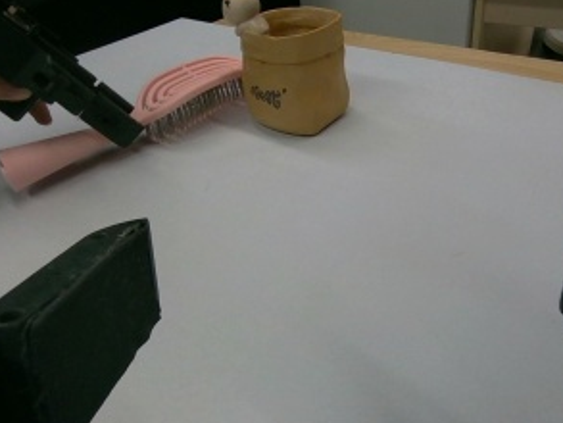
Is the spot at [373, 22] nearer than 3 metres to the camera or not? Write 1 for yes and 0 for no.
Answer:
1
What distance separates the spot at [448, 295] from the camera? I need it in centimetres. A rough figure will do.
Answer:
19 centimetres
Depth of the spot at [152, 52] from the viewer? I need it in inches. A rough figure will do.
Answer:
22 inches
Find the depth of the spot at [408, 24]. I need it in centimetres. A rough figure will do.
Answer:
145 centimetres
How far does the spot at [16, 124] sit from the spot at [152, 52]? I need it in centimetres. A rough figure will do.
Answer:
19 centimetres
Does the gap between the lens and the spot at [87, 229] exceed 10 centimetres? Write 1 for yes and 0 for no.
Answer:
1
